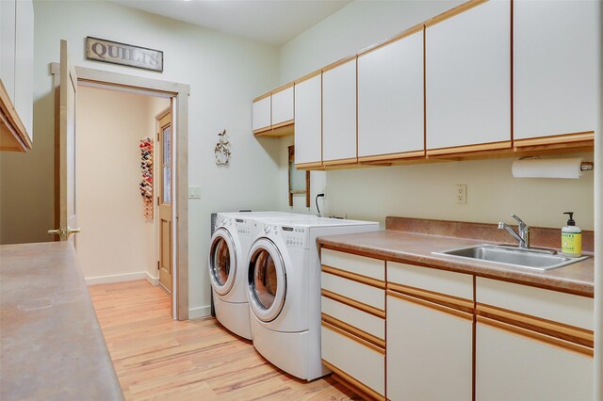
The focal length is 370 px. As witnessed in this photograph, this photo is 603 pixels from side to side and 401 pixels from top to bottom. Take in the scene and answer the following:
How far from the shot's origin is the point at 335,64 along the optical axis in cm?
248

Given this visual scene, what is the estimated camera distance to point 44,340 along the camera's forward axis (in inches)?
23.5

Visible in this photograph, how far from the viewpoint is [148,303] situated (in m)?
3.67

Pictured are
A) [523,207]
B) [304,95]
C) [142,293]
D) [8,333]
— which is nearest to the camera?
[8,333]

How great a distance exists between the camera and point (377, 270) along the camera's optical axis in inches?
70.7

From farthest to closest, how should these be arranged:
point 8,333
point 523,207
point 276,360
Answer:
point 276,360
point 523,207
point 8,333

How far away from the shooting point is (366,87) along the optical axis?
7.35ft

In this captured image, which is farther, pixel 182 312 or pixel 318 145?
pixel 182 312

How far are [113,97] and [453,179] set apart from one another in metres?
4.07

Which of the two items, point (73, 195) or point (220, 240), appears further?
point (220, 240)

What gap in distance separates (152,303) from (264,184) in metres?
1.64

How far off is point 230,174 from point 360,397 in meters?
2.21

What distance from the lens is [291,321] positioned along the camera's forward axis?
7.15ft

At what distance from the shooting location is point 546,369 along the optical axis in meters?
1.20

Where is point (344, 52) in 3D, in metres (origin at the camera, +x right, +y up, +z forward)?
(0.34, 1.19, 2.92)

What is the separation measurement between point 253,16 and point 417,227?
220 cm

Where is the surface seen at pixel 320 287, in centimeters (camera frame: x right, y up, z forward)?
(12, -52, 218)

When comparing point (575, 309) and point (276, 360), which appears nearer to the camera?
point (575, 309)

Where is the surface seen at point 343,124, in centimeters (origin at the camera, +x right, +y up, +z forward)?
(28, 51, 244)

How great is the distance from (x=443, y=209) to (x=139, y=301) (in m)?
3.10

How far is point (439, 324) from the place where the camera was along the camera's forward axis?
1.52 meters

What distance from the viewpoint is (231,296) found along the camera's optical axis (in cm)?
287

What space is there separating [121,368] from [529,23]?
2.88 meters
